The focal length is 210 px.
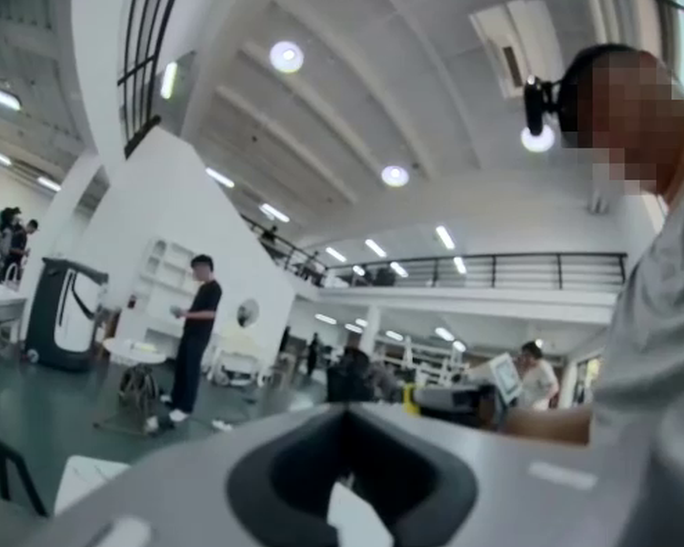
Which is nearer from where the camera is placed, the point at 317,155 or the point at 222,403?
the point at 222,403

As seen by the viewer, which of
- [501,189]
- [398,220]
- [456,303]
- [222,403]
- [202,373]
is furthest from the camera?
[398,220]

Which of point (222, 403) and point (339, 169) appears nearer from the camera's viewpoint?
point (222, 403)

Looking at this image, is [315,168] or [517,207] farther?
[315,168]

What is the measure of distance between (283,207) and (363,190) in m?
3.587

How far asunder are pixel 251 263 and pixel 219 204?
1220 mm

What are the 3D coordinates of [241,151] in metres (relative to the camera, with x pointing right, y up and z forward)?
(-3.253, 4.086, 6.121)

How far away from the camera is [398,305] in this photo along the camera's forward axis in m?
4.618

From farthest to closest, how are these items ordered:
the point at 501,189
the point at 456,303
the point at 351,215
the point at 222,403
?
the point at 351,215, the point at 501,189, the point at 456,303, the point at 222,403

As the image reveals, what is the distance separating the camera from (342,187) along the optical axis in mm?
6850

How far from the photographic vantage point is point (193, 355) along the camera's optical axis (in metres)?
1.595

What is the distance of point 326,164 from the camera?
6289 millimetres

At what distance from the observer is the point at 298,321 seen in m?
7.362

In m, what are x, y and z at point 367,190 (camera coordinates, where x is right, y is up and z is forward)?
(0.854, 2.819, 6.887)

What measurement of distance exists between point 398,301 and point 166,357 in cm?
466.4

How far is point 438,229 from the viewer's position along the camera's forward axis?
6.311m

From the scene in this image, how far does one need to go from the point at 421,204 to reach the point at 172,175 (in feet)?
18.544

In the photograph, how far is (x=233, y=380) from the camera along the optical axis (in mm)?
2796

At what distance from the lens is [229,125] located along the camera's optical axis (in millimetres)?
5177

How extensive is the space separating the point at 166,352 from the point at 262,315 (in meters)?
1.818

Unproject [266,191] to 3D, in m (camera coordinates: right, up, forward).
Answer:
(-2.943, 3.271, 7.840)

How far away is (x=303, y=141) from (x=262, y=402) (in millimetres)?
6530

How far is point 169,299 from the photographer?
2.617 meters
